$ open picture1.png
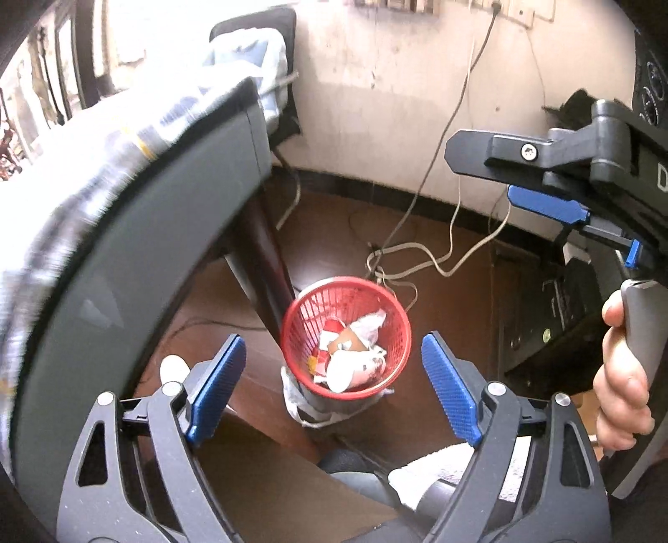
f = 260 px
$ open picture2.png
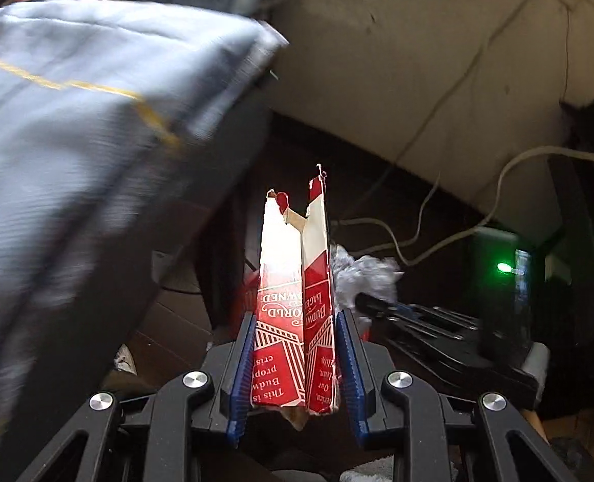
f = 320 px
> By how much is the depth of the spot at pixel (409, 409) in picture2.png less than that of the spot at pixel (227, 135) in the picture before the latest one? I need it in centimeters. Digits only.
11.2
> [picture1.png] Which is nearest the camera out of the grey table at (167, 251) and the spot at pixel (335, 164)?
grey table at (167, 251)
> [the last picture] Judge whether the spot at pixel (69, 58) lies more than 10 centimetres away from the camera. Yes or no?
Yes
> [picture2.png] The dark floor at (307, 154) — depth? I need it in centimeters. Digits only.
121.7
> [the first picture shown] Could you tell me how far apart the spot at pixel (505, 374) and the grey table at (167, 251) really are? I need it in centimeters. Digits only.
89.6
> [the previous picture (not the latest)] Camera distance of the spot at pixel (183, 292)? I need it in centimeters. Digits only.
18.8
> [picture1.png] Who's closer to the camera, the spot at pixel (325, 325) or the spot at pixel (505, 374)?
spot at pixel (325, 325)
